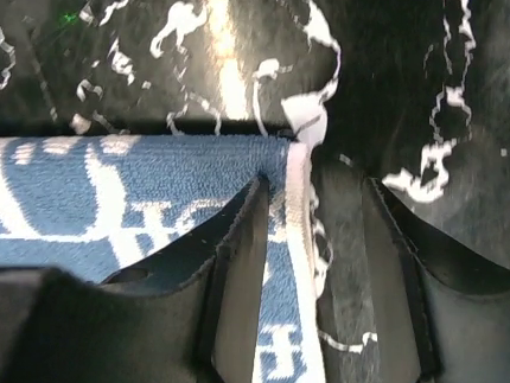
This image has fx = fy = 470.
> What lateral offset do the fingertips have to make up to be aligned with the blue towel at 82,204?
It's 79 mm left.
